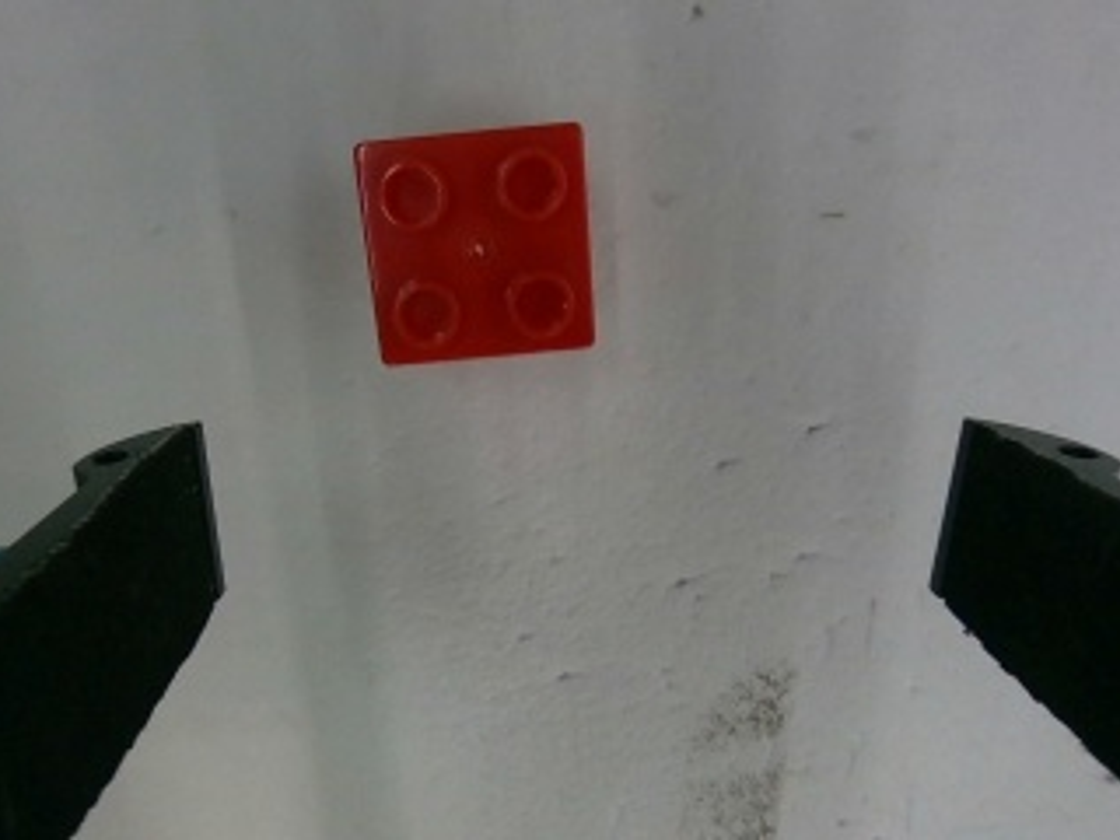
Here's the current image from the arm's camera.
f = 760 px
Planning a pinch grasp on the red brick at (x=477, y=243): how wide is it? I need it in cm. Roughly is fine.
3 cm.

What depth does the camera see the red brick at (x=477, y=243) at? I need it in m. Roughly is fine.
0.10 m.

